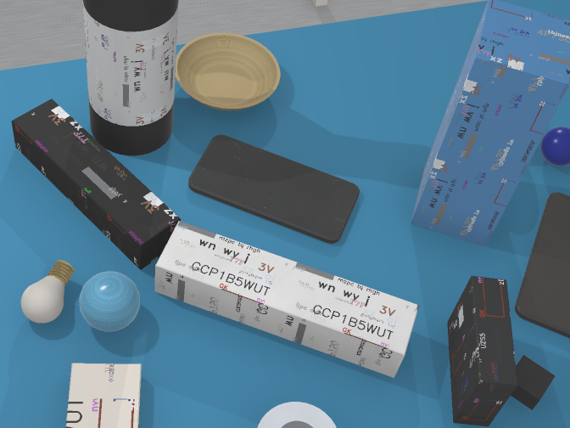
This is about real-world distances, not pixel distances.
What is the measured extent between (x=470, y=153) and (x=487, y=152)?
0.01m

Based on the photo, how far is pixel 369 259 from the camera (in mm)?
815

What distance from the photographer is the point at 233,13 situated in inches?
94.25

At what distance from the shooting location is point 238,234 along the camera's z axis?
2.669 ft

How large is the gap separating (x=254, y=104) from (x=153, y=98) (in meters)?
0.11

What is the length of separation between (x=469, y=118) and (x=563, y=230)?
0.616 ft

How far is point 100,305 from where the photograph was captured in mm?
708

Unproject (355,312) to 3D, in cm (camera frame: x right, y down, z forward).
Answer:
(5.5, 7.7, 73.5)

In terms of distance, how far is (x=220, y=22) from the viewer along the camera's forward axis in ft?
7.76

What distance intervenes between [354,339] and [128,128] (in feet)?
0.90

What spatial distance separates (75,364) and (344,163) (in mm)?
320

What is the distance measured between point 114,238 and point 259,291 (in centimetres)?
13.8

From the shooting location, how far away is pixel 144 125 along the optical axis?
82.3cm

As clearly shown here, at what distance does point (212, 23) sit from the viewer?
236.1 centimetres

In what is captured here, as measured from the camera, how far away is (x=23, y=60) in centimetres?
220.4

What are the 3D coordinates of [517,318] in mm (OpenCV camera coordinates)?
(198, 89, 798)

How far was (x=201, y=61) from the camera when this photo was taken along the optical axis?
92.4 centimetres

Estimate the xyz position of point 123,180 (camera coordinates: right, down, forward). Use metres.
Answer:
(-0.136, -0.028, 0.787)
